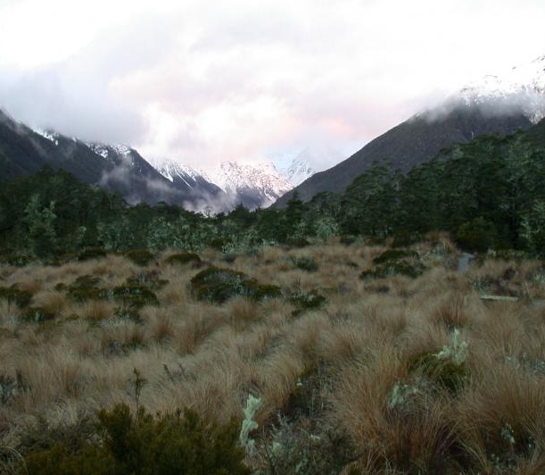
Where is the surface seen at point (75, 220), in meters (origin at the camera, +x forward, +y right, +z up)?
(45.01, -20.58, 1.72)

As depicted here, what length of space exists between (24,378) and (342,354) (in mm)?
3157

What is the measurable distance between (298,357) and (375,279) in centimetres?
606

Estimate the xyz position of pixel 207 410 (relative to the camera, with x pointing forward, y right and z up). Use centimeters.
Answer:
(301, -45, -118)

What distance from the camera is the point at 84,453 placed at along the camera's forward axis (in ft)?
5.08

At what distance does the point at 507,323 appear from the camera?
4.46 metres

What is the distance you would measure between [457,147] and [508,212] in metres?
7.06

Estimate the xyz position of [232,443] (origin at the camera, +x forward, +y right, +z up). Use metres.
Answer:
(1.62, -0.15, -0.75)

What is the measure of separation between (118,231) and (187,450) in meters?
26.8

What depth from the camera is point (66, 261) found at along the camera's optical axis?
640 inches

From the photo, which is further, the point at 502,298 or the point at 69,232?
the point at 69,232

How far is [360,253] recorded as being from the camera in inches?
604

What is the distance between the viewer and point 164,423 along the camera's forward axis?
67.0 inches

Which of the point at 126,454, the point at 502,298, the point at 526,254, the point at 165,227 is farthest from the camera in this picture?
the point at 165,227

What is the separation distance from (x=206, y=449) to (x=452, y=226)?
19.0 m

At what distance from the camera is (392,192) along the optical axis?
23084 mm

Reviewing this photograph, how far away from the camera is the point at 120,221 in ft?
92.9

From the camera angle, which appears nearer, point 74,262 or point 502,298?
point 502,298

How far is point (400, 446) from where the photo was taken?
2451 millimetres

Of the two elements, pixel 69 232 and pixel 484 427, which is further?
pixel 69 232

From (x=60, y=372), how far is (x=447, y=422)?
3484mm

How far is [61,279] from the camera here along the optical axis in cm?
1259

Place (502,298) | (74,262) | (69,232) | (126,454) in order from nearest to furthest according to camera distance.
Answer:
(126,454), (502,298), (74,262), (69,232)
